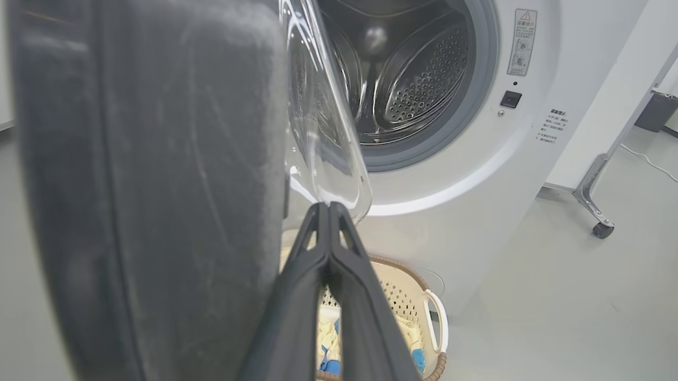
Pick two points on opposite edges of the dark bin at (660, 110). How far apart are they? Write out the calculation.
Actual size ≈ 29.9 cm
Edge pixels: (650, 130), (669, 94)
Apparent size = √((669 - 650)² + (130 - 94)²) = 41 px
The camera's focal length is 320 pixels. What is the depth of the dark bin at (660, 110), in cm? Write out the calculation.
Distance = focal length · actual size / apparent size = 320 · 29.9 / 41 = 233.4 cm
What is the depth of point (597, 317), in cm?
73.7
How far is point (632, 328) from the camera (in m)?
0.723
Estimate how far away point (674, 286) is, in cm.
87.6
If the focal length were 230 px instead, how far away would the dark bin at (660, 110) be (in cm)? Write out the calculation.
Distance = focal length · actual size / apparent size = 230 · 29.9 / 41 = 167.7 cm
